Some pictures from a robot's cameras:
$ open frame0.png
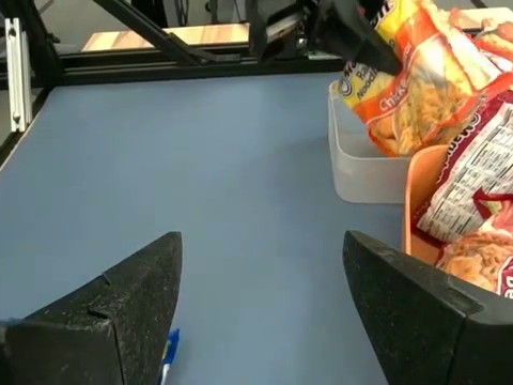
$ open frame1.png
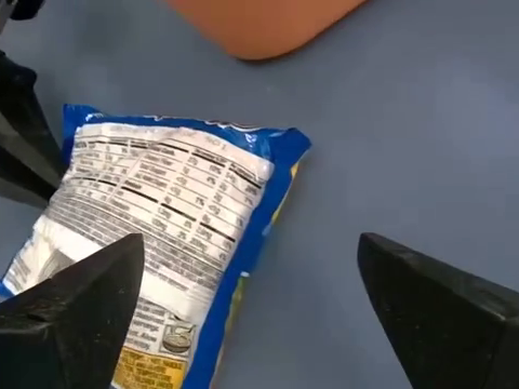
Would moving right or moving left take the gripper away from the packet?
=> Right
